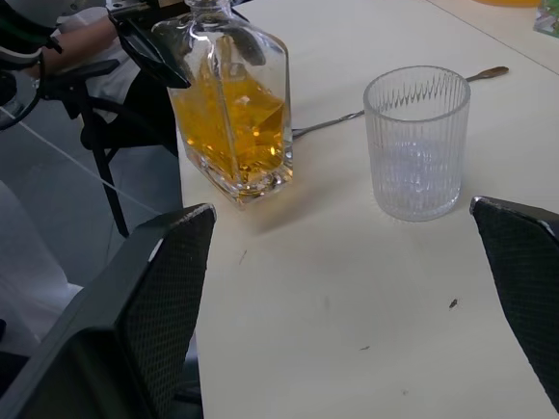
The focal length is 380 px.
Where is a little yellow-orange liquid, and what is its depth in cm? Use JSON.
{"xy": [229, 125], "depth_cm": 25.4}
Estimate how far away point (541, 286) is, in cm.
7.4
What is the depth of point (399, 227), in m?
0.282
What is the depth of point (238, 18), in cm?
25.1
